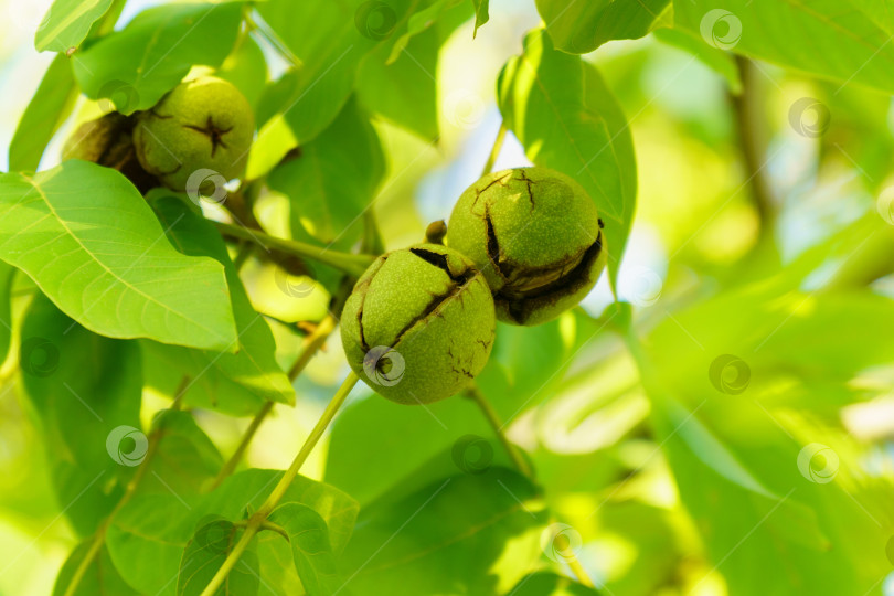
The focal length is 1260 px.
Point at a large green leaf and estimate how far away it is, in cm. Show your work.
Position in the image: (573, 129)
Edge pixels: (524, 41), (628, 233)
Size in the image = sqrt((628 - 524)**2 + (233 - 41)**2) = 218 px
Actual size ~ 6.6 cm
Distance from the camera = focal length * actual size / size in the image = 1260 * 6.6 / 218 = 38.1 cm
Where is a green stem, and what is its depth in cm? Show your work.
Position in the image: (266, 408)
Edge pixels: (211, 488), (332, 316)
Size in the image = sqrt((332 - 211)**2 + (488 - 316)**2) = 210 px
Actual size ~ 7.1 cm
Distance from the camera = focal length * actual size / size in the image = 1260 * 7.1 / 210 = 42.6 cm
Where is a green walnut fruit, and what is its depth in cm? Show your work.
Position in the image: (418, 325)
Edge pixels: (382, 394), (457, 252)
Size in the image = sqrt((457 - 382)**2 + (394 - 252)**2) = 161 px
Actual size ~ 4.4 cm
Distance from the camera = focal length * actual size / size in the image = 1260 * 4.4 / 161 = 34.4 cm
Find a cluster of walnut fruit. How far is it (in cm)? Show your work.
Position in the image: (413, 285)
Edge pixels: (86, 126), (563, 311)
Size in the image = sqrt((563 - 86)**2 + (311 - 126)**2) = 512 px
Actual size ~ 14.3 cm
Distance from the camera = focal length * actual size / size in the image = 1260 * 14.3 / 512 = 35.2 cm
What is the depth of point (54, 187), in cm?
34.9
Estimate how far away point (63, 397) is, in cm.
38.7
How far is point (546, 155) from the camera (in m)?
0.386
